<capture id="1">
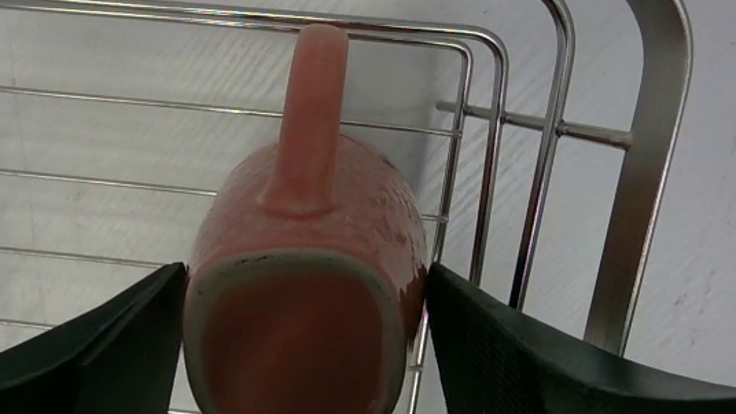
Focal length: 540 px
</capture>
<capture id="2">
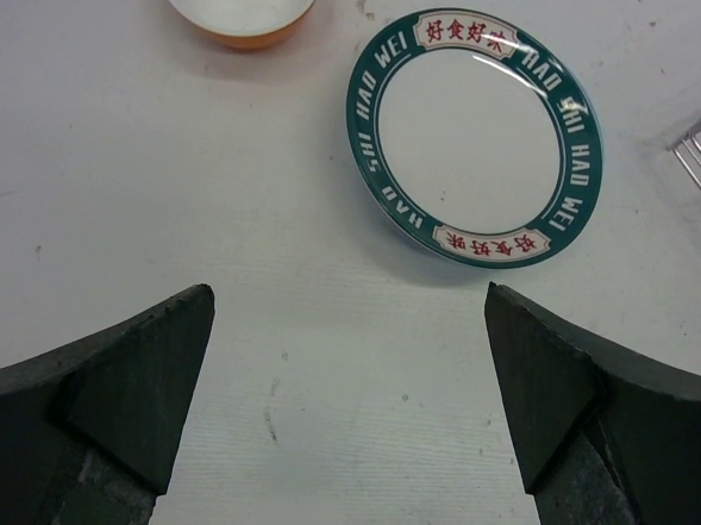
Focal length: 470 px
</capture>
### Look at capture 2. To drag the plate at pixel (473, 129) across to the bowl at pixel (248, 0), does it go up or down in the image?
Up

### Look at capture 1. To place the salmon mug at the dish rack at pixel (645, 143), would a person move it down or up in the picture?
Up

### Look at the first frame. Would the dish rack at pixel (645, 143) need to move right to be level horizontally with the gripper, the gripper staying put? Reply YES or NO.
NO

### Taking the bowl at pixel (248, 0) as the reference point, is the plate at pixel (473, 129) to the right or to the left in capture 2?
Right

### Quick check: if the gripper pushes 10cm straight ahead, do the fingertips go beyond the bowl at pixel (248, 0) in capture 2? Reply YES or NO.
NO

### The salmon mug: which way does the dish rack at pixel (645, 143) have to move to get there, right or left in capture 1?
Left

